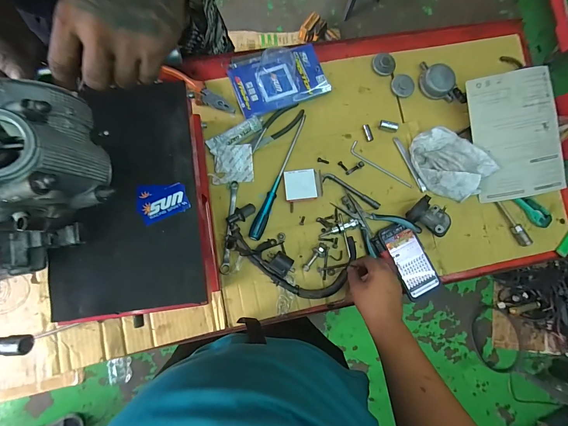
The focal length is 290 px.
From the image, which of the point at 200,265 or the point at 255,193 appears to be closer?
the point at 200,265

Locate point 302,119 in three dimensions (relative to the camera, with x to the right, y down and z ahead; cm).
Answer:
(4.0, -20.9, 65.6)

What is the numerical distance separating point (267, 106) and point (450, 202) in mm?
465

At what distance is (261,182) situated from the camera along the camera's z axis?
2.082ft

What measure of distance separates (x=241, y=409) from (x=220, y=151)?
0.494 metres

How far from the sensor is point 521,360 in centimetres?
135.4

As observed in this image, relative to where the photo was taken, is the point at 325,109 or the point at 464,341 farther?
the point at 464,341

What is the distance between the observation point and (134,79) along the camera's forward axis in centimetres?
28.8

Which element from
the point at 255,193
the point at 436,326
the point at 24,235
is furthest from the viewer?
the point at 436,326

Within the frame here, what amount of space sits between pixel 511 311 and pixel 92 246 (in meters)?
1.684

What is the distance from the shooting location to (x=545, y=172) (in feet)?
2.144

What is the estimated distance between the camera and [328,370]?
1.401ft

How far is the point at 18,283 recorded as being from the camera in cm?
58.0

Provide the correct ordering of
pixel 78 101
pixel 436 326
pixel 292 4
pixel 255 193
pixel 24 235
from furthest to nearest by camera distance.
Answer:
1. pixel 292 4
2. pixel 436 326
3. pixel 255 193
4. pixel 24 235
5. pixel 78 101

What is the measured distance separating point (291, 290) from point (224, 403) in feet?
1.226

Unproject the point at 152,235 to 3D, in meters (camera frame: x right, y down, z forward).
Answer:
(-0.203, 0.035, 0.451)

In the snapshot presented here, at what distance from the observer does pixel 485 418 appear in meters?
1.333

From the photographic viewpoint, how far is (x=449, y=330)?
134.3 cm

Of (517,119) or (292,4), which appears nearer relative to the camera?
(517,119)

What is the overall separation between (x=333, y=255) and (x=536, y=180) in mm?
485

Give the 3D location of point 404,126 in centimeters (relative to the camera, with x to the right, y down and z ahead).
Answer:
(27.8, -20.1, 67.6)

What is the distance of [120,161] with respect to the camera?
0.441 metres

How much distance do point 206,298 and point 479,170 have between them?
63.3cm
